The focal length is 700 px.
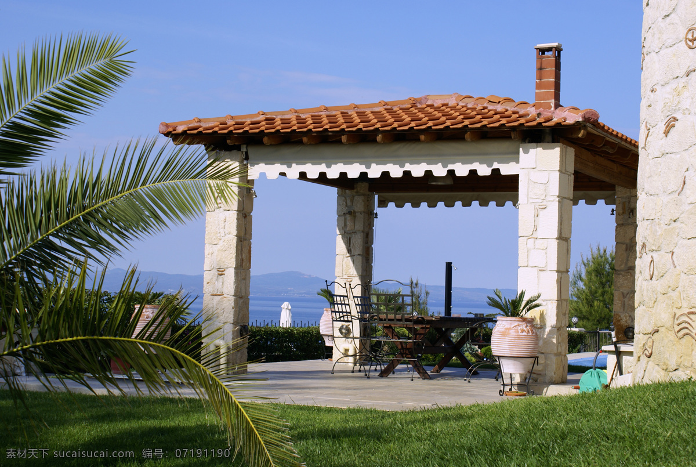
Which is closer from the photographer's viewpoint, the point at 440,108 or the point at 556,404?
the point at 556,404

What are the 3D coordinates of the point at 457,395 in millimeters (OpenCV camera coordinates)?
(1185, 1750, 7574)

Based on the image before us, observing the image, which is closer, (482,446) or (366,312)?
(482,446)

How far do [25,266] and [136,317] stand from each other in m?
0.89

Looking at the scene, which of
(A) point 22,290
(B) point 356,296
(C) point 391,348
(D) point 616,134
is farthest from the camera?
(C) point 391,348

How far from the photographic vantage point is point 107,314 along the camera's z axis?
10.8 ft

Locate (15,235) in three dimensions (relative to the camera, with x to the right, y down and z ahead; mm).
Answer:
(-1736, 9, 3668)

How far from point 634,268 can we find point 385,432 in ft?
26.3

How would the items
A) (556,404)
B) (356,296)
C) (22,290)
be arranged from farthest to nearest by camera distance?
1. (356,296)
2. (556,404)
3. (22,290)

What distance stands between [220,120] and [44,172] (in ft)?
19.0

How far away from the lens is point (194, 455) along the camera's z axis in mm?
4547

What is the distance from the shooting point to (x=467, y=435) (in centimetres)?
458

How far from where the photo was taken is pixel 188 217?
419cm

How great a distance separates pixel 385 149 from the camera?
8.69m

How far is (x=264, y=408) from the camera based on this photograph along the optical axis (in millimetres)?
3318

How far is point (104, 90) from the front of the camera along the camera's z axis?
429 centimetres

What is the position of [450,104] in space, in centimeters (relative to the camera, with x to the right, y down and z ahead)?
(141, -177, 965)

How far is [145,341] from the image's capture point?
10.6ft

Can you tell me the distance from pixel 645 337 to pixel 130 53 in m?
4.33

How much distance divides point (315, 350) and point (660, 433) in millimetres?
10547

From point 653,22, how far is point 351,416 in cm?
406

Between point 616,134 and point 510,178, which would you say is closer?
point 616,134

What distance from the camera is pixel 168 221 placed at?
410cm
